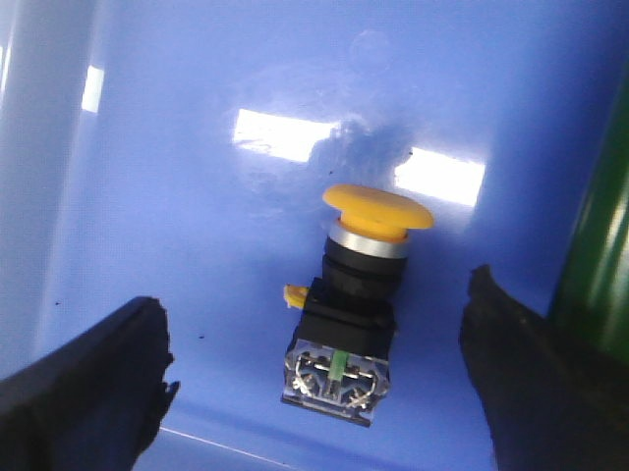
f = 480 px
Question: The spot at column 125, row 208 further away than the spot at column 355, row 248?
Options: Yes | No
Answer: Yes

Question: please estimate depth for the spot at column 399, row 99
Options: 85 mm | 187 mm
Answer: 187 mm

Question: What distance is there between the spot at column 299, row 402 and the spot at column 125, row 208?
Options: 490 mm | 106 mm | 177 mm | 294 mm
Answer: 106 mm

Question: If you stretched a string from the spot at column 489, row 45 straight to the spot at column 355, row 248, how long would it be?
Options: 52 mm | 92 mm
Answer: 92 mm

